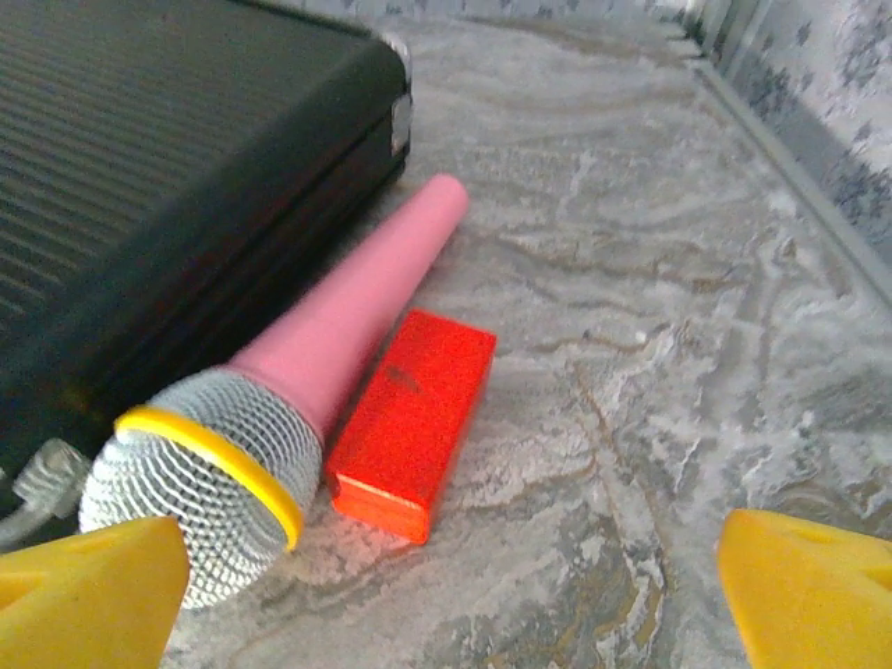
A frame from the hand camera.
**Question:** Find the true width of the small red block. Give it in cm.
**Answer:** 3.0

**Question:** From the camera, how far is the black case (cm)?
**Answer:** 14.7

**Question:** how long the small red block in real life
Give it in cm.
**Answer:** 6.5

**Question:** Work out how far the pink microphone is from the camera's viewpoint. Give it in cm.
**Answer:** 16.1

